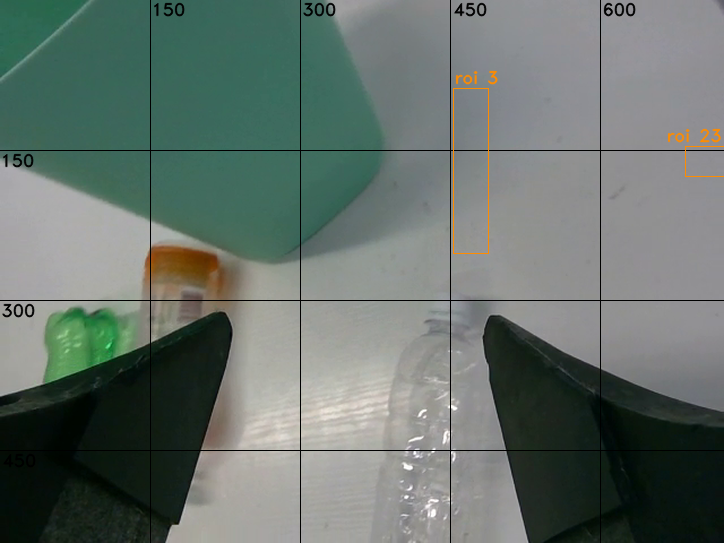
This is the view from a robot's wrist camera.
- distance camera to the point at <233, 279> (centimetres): 42.4
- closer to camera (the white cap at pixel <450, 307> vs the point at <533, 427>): point at <533, 427>
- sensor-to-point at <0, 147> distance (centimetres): 21.1
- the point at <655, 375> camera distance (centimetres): 29.3
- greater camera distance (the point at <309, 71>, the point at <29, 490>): point at <309, 71>
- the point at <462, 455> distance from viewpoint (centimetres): 31.8
